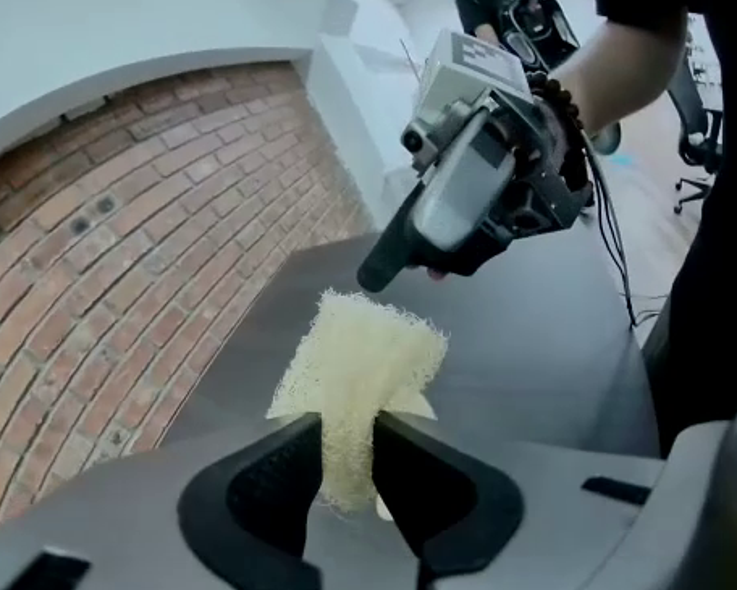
- Compute the norm of the vector from the spot at pixel (317, 149) to the sponge @ (359, 367). Report lengths in centimeters.
- 122.7 centimeters
- What's the z-distance of the sponge @ (359, 367) from the camera in centimeters?
- 10.2 centimeters
- Measured from the camera, is the spot at pixel (201, 122) farther than the spot at pixel (167, 337)?
- yes
- The spot at pixel (518, 429) — depth in centimeters?
- 23.4 centimeters
- please estimate depth for the spot at pixel (553, 427)
Report lengths in centimeters.
- 21.7 centimeters
- Which sits further from the lens, the spot at pixel (317, 149) or the spot at pixel (493, 101)?
- the spot at pixel (317, 149)
- For this image, determine the depth of the spot at pixel (475, 362). Report lengths in centimeters.
- 31.5 centimeters
